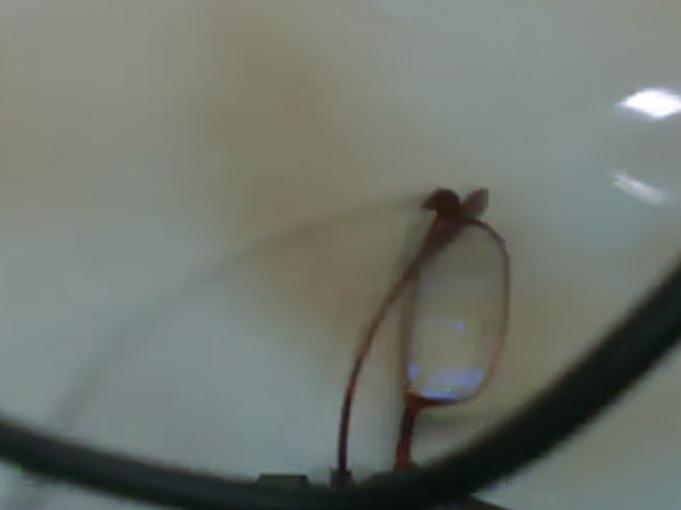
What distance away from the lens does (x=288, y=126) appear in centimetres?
25.8

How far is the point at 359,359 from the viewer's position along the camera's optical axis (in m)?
0.264

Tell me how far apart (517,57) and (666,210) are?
0.197 feet

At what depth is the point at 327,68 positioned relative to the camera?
0.848ft

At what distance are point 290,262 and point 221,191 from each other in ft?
0.086

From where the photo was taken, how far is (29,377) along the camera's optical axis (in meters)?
0.256

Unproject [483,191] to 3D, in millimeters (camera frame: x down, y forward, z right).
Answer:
(-17, 265, 39)

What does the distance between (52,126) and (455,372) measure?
0.125 m

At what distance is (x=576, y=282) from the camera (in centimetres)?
26.9

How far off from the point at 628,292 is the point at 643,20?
0.076m

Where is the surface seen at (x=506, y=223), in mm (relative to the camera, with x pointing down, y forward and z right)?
(-9, 266, 46)

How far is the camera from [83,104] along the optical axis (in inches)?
9.92

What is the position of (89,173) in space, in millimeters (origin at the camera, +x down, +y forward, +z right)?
(-21, 254, -65)

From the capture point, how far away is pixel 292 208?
0.852 ft

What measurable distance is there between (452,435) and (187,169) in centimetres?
10.1

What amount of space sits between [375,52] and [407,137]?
2.4 centimetres

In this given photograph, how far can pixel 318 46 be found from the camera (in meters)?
0.258

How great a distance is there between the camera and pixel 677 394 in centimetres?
27.2
